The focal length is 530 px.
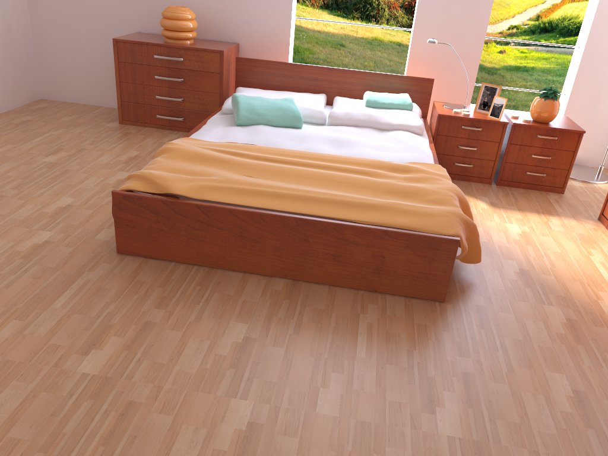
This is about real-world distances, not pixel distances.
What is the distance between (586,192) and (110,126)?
340cm

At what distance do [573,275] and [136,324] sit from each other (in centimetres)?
197

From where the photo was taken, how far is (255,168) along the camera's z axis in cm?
245

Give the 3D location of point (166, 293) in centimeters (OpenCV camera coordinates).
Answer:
(-54, 26, 208)

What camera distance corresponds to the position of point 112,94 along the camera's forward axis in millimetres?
4343

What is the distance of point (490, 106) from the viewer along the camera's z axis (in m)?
3.39

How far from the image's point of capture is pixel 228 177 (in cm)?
232

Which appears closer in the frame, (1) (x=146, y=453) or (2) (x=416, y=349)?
(1) (x=146, y=453)

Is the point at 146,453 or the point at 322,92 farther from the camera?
the point at 322,92

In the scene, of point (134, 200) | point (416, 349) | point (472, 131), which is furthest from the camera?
point (472, 131)

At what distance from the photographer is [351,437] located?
1.51m

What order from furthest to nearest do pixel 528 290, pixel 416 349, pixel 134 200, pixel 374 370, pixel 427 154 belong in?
pixel 427 154 > pixel 528 290 > pixel 134 200 > pixel 416 349 > pixel 374 370

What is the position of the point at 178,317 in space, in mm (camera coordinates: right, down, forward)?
(-463, 332, 1943)

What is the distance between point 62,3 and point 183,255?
293cm

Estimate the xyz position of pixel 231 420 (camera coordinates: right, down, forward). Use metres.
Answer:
(-0.21, 0.56, 1.54)

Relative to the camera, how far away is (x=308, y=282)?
223 centimetres

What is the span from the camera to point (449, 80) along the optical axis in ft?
12.8

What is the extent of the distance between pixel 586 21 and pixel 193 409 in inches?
147

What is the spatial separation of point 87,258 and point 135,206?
32 cm

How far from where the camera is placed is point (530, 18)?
536 centimetres

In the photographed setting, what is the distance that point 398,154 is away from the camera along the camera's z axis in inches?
115

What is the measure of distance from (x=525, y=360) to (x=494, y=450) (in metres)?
0.48

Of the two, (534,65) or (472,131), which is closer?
(472,131)
